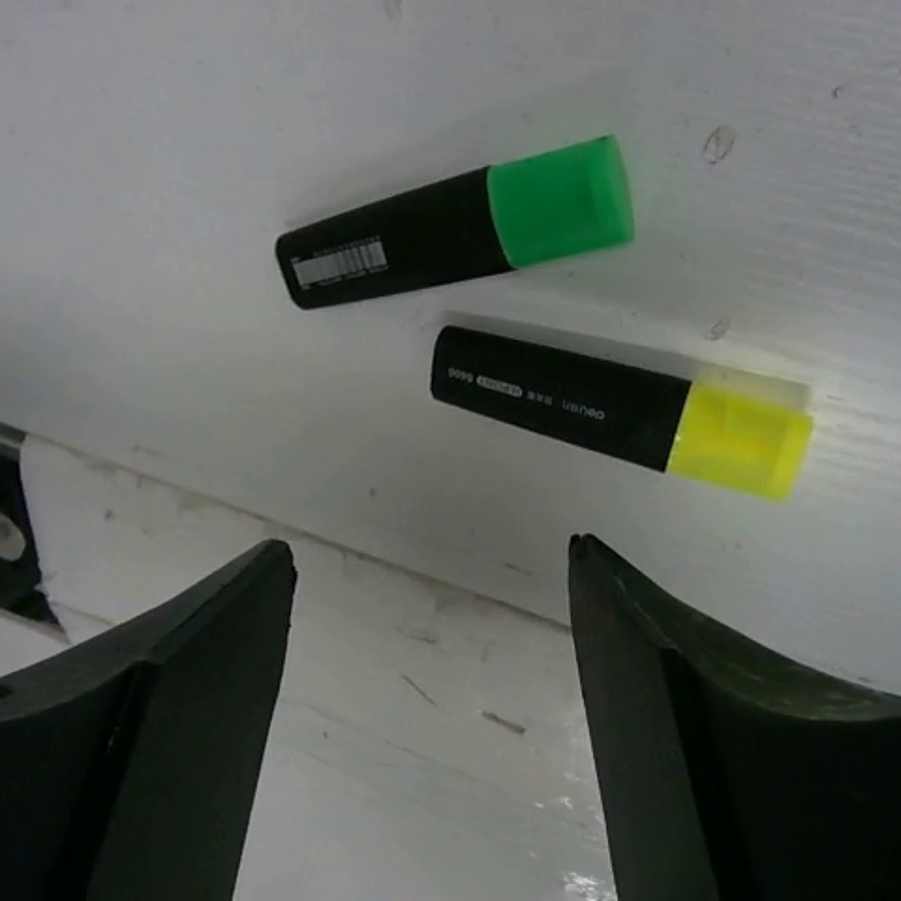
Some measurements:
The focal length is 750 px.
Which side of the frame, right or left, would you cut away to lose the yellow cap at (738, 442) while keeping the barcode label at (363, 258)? Right
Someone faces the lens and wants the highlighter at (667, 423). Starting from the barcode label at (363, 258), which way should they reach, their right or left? Left
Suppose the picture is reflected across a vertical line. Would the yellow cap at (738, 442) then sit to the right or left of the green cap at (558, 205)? Left
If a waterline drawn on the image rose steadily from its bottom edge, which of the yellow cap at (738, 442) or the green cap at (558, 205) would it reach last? The green cap
